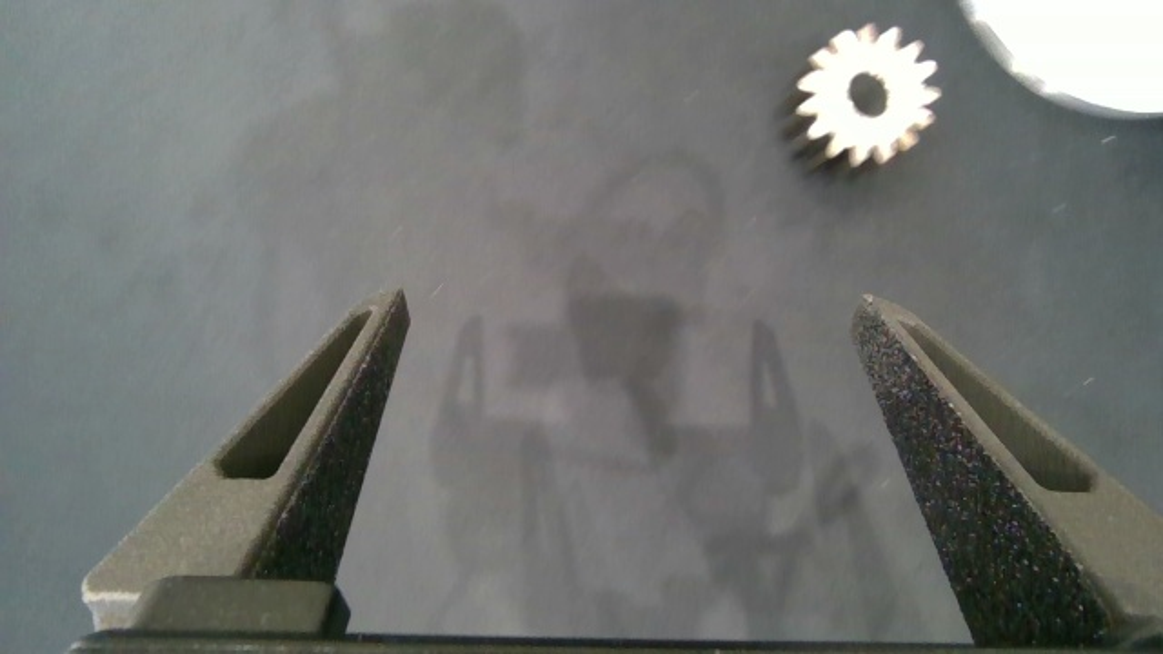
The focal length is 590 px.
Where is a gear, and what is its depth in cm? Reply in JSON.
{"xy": [862, 129], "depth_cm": 18.3}
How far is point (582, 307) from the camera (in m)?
0.210
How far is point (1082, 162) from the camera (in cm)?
20.9
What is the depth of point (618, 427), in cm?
21.2
